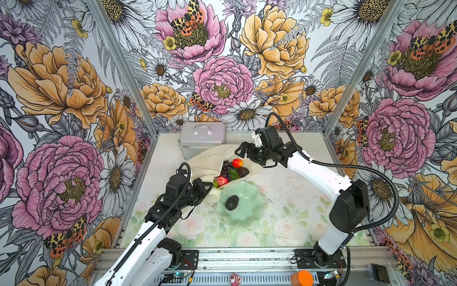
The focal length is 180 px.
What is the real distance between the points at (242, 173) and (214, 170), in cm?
21.9
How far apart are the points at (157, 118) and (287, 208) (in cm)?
97.1
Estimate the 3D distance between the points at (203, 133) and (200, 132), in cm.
2.2
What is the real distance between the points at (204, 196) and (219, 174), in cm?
11.4
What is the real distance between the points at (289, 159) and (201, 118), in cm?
77.4
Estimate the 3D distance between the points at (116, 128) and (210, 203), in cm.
59.2
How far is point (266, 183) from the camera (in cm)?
98.2
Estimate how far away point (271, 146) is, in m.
0.648
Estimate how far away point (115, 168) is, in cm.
86.7
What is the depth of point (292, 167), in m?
0.591
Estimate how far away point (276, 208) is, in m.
0.901
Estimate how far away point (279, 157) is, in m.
0.603
